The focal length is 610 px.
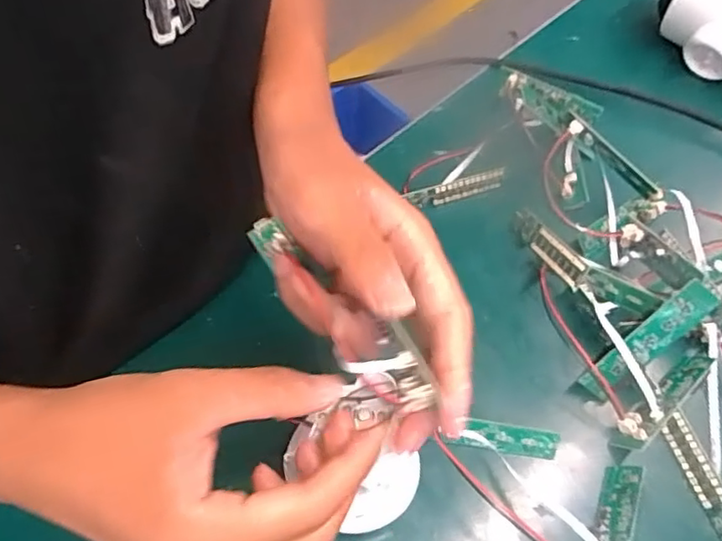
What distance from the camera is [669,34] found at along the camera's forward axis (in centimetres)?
53.1

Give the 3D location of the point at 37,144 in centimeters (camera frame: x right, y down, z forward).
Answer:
(-11.8, -4.5, 22.5)

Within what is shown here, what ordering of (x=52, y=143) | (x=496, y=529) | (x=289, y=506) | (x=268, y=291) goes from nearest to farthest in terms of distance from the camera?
(x=289, y=506) → (x=52, y=143) → (x=496, y=529) → (x=268, y=291)

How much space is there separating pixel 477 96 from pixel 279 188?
1.019 ft

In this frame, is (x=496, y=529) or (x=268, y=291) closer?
(x=496, y=529)

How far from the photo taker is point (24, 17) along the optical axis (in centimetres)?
20.2

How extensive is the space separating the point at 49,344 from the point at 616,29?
0.527 m

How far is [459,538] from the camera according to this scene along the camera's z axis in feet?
1.015

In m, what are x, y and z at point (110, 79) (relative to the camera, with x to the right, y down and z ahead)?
(-0.093, -0.069, 0.232)

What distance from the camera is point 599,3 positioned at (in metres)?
0.584

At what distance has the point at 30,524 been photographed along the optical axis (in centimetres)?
29.3

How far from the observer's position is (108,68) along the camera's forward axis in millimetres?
229

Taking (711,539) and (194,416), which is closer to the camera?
(194,416)

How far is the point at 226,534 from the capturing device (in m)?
0.193

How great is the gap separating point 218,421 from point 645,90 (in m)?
0.484

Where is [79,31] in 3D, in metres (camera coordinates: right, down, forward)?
(-0.096, -0.080, 0.215)

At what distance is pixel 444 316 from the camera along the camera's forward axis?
0.789ft

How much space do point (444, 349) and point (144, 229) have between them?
0.486ft

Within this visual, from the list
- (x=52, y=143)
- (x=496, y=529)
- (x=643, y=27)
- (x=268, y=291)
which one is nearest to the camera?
(x=52, y=143)

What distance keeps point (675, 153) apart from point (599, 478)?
11.54 inches

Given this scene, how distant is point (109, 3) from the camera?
21.6cm

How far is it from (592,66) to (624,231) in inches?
7.60
